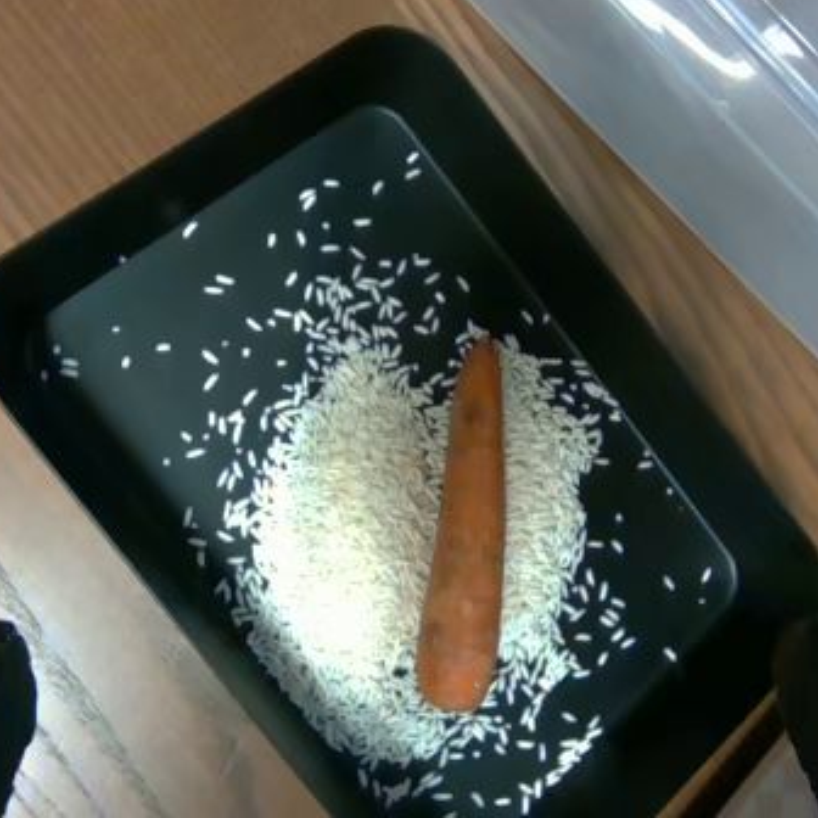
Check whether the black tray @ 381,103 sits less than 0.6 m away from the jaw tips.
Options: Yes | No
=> Yes
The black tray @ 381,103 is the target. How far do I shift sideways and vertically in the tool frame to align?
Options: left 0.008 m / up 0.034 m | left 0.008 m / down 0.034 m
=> left 0.008 m / up 0.034 m
